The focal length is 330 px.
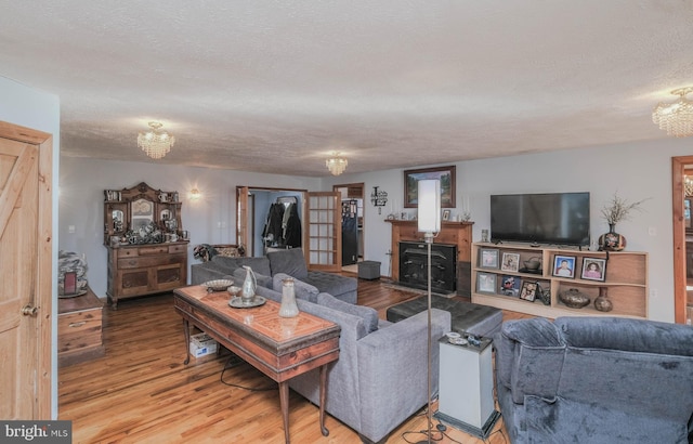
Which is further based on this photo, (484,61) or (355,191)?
(355,191)

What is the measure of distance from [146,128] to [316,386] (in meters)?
2.94

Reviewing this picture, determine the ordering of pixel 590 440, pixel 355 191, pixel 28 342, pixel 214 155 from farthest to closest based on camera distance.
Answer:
pixel 355 191
pixel 214 155
pixel 28 342
pixel 590 440

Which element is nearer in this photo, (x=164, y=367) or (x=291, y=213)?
(x=164, y=367)

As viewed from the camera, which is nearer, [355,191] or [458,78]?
[458,78]

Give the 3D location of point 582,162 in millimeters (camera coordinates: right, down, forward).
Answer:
(3276, -821, 4547)

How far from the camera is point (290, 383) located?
2.58m

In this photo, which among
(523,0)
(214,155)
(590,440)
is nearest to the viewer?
(523,0)

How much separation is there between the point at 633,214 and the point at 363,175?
462cm

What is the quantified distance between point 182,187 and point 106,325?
8.94 ft

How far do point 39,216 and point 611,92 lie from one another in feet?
13.1

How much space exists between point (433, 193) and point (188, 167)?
5.36m

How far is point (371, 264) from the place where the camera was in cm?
681

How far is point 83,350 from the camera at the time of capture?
3.20m

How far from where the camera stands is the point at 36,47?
5.49 ft

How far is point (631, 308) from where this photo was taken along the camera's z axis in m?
4.27

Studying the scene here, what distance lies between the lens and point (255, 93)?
2.34m

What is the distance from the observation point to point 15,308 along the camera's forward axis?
198cm

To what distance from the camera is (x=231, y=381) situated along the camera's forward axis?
2828mm

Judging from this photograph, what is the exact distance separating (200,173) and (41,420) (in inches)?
188

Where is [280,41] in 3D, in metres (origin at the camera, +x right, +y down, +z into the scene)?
(-0.32, -0.89, 1.61)

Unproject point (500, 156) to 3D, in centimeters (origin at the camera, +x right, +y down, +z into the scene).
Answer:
(245, -104, 518)

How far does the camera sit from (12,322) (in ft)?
6.44
